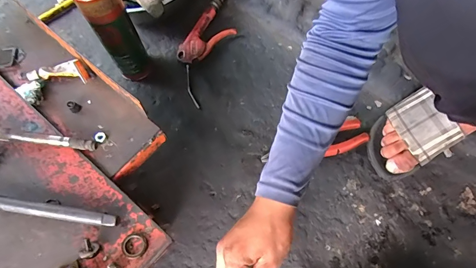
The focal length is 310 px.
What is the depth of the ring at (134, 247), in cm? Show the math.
Endpoints: (121, 245), (148, 245)
Real span ≈ 3.0 cm
Span in the image = 148 - 121 = 27 px
Depth = focal length * real span / span in the image = 310 * 3.0 / 27 = 34.4 cm
